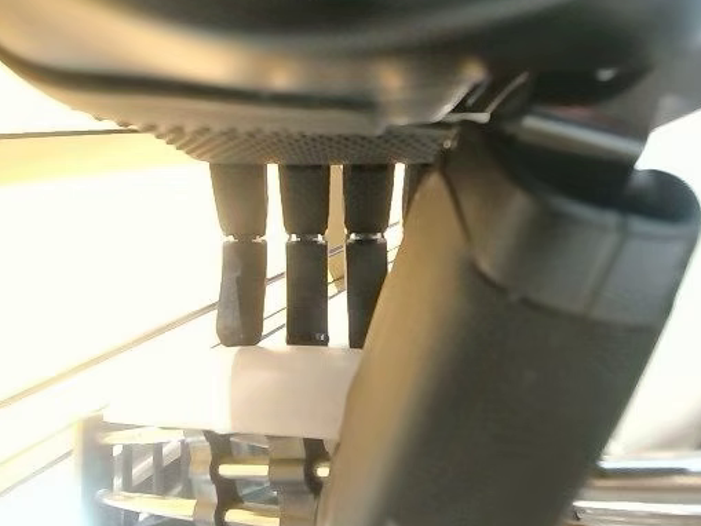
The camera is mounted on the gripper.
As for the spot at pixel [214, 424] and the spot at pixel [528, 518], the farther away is the spot at pixel [214, 424].
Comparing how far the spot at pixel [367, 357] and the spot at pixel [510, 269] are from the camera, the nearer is the spot at pixel [510, 269].
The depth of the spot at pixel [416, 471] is 64 mm.
